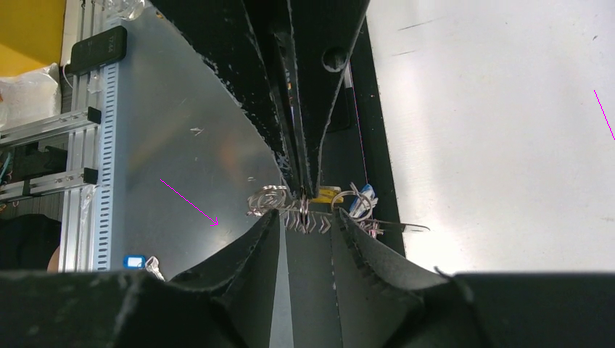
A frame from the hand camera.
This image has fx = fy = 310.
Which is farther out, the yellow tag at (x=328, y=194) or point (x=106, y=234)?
point (x=106, y=234)
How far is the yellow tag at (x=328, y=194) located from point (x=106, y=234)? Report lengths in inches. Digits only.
21.8
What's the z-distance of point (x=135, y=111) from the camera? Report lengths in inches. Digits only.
23.7
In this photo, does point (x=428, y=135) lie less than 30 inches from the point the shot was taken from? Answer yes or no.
yes
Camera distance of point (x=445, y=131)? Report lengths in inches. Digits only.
16.7
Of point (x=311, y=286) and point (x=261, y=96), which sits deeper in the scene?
point (x=311, y=286)
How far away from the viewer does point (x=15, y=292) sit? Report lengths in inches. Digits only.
1.3
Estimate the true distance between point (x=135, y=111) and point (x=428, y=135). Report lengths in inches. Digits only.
21.0
